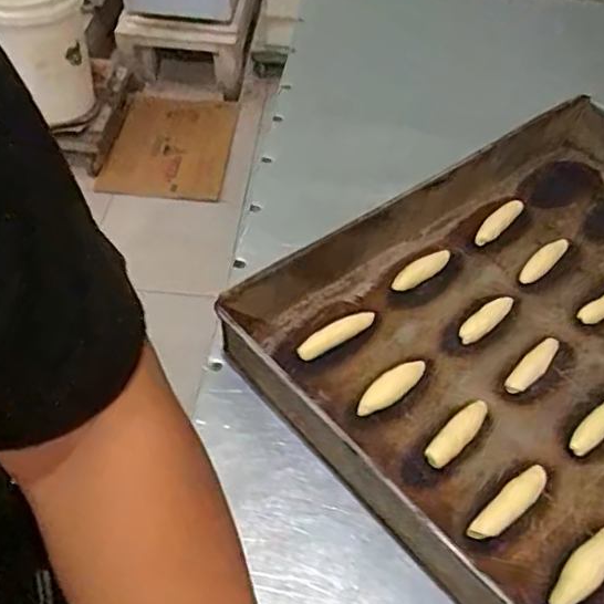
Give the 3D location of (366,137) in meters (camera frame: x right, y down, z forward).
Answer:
(0.164, -0.414, 1.582)

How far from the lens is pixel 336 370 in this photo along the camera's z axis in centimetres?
49.2

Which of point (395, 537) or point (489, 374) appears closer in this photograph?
point (395, 537)

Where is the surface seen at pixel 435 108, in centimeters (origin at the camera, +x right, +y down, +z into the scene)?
(29.1, -42.0, 136.0)

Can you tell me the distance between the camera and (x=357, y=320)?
51.9cm

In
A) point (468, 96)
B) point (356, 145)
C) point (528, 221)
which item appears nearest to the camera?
point (528, 221)

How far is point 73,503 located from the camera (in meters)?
0.27

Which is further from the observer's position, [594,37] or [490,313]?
[594,37]

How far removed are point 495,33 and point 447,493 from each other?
0.93m

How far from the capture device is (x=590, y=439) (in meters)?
0.45

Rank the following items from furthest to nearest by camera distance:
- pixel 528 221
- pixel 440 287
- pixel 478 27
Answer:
1. pixel 478 27
2. pixel 528 221
3. pixel 440 287

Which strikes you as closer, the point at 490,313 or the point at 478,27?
the point at 490,313

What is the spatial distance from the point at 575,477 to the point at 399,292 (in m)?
0.20

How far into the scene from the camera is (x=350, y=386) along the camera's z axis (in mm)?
479

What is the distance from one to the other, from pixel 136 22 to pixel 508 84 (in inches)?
56.99

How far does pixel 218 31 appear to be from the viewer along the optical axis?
2129 mm

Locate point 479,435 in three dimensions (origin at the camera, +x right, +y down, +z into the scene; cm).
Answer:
(13.3, 10.0, 46.0)

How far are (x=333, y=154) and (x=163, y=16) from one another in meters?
0.88

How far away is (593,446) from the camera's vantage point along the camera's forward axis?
451mm

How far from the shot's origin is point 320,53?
153.6cm

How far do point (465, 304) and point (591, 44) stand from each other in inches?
34.49

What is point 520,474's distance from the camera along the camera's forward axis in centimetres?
43.8

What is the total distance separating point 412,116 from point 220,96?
1.11 metres
